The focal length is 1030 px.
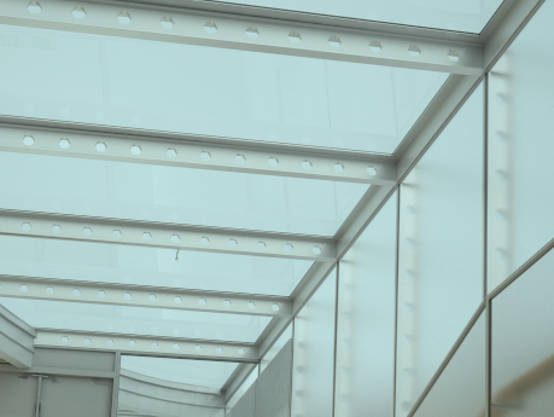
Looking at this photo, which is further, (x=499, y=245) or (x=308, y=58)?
(x=308, y=58)

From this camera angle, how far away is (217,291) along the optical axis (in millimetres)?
12539

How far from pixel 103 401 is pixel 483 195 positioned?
7180mm

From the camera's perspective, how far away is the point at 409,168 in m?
9.54

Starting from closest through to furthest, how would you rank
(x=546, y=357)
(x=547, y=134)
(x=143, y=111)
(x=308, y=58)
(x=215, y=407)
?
(x=546, y=357), (x=547, y=134), (x=308, y=58), (x=143, y=111), (x=215, y=407)

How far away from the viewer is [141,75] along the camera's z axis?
8.56 meters

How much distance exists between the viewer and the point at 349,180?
31.8ft

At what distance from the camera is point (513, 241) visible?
723 cm

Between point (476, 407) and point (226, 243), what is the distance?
7.61 metres

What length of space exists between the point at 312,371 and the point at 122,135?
12.0 feet

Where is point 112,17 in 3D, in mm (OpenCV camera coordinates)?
(-1125, -1226, 7685)

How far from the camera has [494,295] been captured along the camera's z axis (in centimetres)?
356

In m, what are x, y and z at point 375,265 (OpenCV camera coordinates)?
(0.92, 0.53, 9.99)

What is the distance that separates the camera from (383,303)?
9.59 m

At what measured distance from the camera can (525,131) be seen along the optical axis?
742 cm

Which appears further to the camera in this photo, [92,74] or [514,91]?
[92,74]

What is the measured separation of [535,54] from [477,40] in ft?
2.84

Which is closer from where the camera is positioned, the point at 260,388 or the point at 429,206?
the point at 429,206

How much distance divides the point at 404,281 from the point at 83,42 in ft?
10.5

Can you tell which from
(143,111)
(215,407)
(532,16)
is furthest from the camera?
(215,407)

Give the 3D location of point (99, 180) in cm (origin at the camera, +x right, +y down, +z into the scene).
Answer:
(-165, -25, 1001)

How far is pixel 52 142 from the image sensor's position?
909 centimetres

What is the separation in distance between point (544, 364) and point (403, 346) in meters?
5.79
